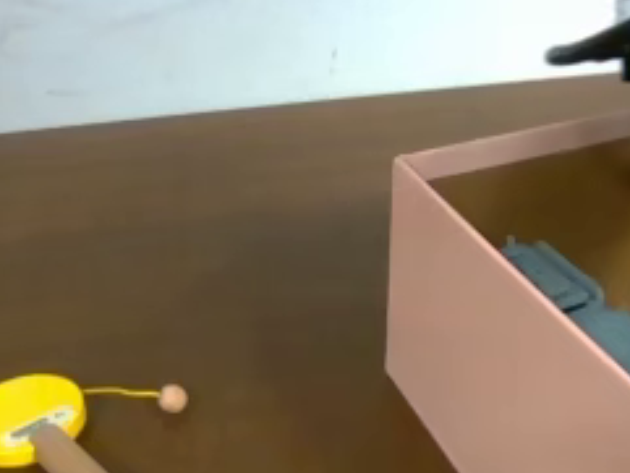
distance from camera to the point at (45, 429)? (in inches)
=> 13in
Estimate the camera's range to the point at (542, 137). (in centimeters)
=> 33cm
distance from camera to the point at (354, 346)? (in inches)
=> 15in
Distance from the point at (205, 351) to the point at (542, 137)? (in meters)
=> 0.17m
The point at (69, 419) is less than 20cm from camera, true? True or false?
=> false
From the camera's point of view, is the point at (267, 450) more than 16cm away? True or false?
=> true
